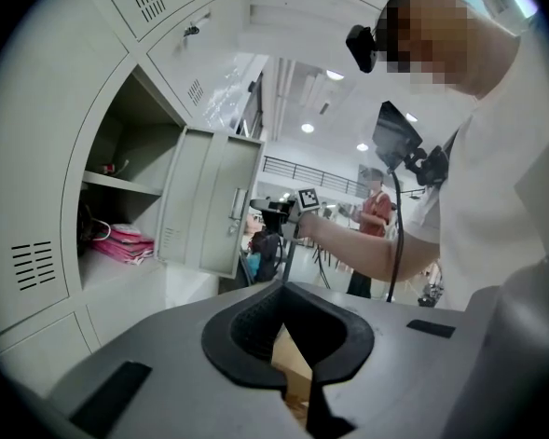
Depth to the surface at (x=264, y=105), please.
Estimated at 4.12m.
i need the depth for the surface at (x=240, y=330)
Somewhere near 0.06m.
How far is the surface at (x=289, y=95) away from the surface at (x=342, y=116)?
Around 2.03m.
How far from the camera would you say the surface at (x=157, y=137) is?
Close to 0.38m.
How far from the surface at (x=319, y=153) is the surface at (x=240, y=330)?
Approximately 7.09m.
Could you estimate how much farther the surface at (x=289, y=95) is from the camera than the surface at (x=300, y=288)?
I'd say 3.68m.
